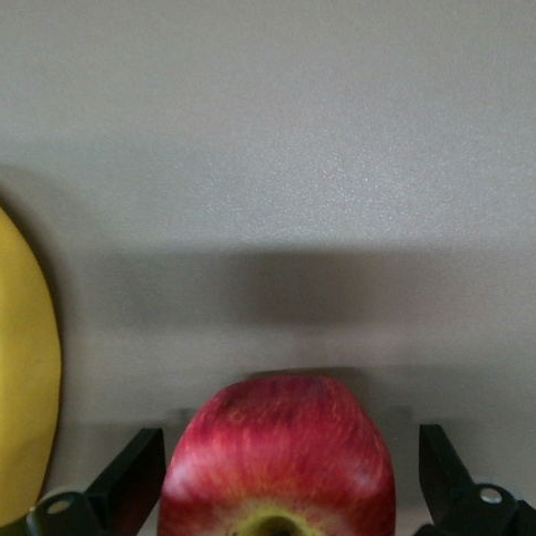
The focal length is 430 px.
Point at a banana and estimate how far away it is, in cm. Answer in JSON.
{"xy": [9, 328], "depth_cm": 13.3}
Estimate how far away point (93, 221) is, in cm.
15.9
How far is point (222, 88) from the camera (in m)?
0.155
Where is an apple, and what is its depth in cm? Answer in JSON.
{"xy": [281, 457], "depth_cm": 10.5}
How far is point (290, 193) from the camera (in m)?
0.157
